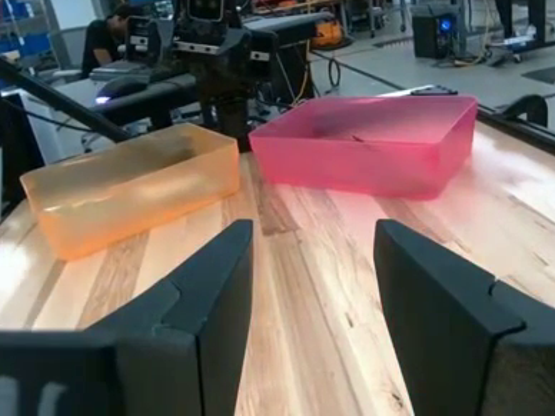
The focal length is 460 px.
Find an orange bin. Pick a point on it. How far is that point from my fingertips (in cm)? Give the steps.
Where the fingertips would meet: at (317, 240), depth ≈ 10.9 cm
Orange bin: at (120, 189), depth ≈ 53.6 cm
Forward = object depth - fingertip depth = 53.6 - 10.9 = 42.7 cm
Right of the fingertips ≈ -18.7 cm
Down from the fingertips ≈ 1.4 cm
Total distance = √(forward² + right² + down²) = √(42.7² + (-18.7)² + 1.4²) = 46.6 cm
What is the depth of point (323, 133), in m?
0.730
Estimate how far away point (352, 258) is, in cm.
43.3
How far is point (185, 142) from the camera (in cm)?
72.6
